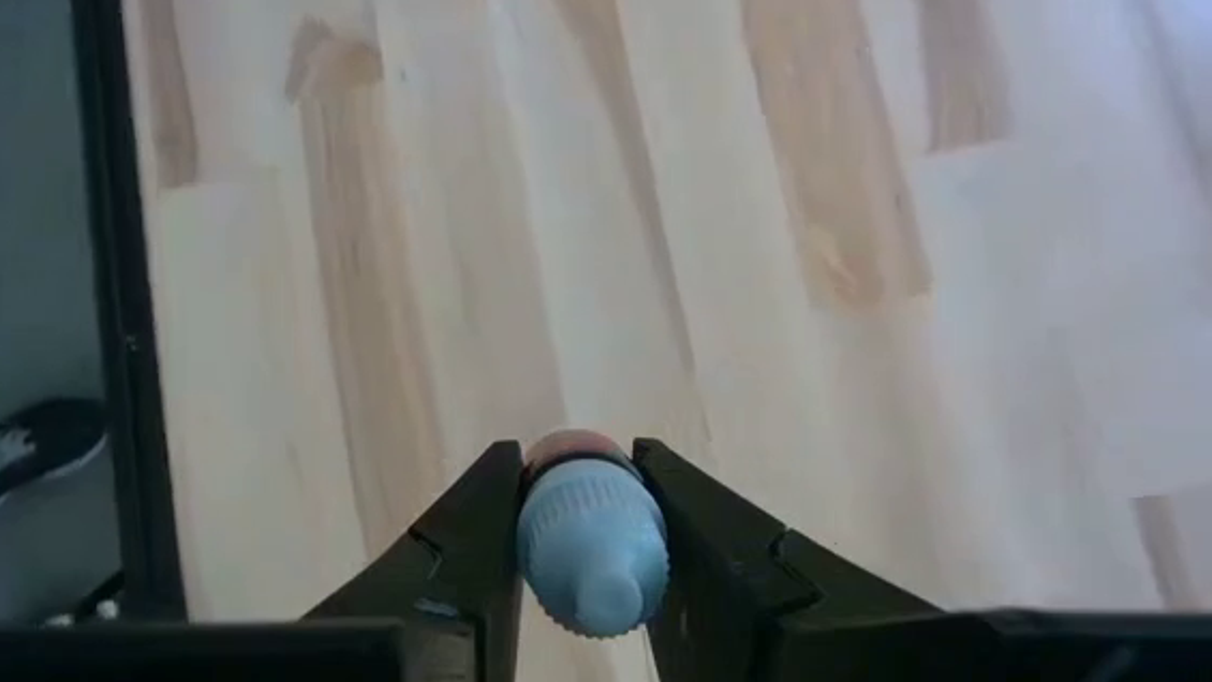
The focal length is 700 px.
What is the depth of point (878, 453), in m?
0.234
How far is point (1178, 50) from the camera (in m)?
0.247
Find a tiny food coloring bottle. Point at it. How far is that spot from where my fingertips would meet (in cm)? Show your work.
Where the fingertips would meet: pixel (591, 479), depth: about 10.9 cm
Tiny food coloring bottle: pixel (588, 541), depth: about 7.1 cm
Ahead = object depth - fingertip depth = 7.1 - 10.9 = -3.8 cm
Right of the fingertips: about -0.4 cm
Down from the fingertips: about 0.0 cm
Total distance = sqrt(ahead^2 + right^2 + down^2) = sqrt((-3.8)^2 + (-0.4)^2 + 0.0^2) = 3.8 cm
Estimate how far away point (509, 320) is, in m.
0.247
